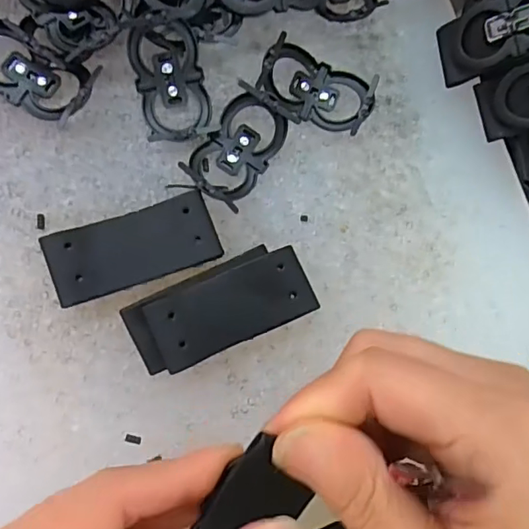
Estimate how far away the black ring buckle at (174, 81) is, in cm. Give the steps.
Endpoints: (160, 25), (186, 139)
Real span ≈ 4.6 cm
Apparent span = √((186 − 160)² + (139 − 25)²) = 117 px
Focal length ≈ 530 px
Distance from the camera = focal length × real span / apparent span = 530 × 4.6 / 117 = 20.8 cm
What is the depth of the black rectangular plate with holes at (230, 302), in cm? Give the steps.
Endpoints: (154, 341), (304, 274)
Real span ≈ 6.0 cm
Apparent span = √((304 − 154)² + (341 − 274)²) = 164 px
Distance from the camera = focal length × real span / apparent span = 530 × 6.0 / 164 = 19.4 cm
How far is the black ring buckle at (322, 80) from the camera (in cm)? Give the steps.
Endpoints: (262, 61), (371, 111)
Real span ≈ 5.0 cm
Apparent span = √((371 − 262)² + (111 − 61)²) = 120 px
Distance from the camera = focal length × real span / apparent span = 530 × 5.0 / 120 = 22.1 cm
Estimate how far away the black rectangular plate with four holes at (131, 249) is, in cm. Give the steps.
Endpoints: (49, 273), (212, 222)
Real span ≈ 6.3 cm
Apparent span = √((212 − 49)² + (273 − 222)²) = 171 px
Distance from the camera = focal length × real span / apparent span = 530 × 6.3 / 171 = 19.5 cm
